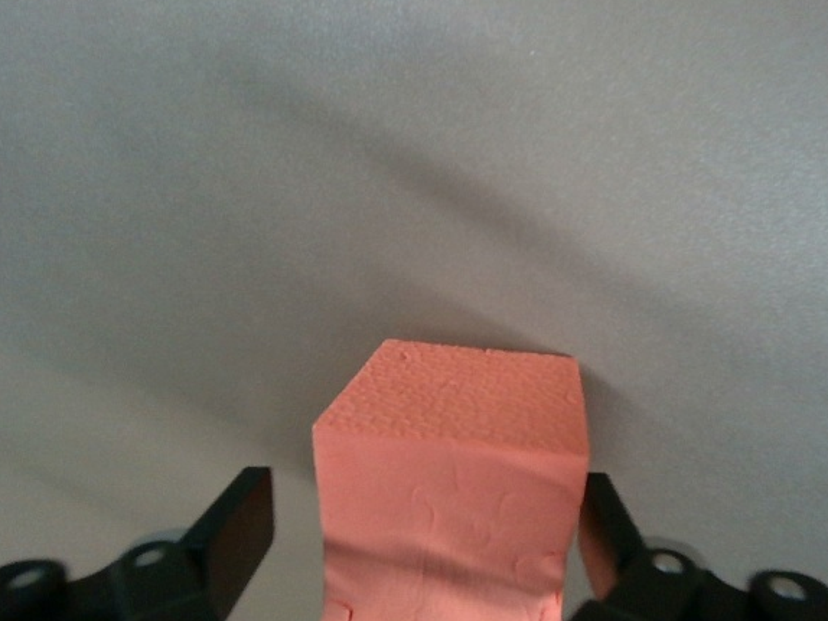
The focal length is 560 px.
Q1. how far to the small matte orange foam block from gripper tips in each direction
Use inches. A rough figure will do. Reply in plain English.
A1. Seen from the gripper's frame, the fingertips reach the small matte orange foam block by moving 0 inches right, 1 inch up and 2 inches back.

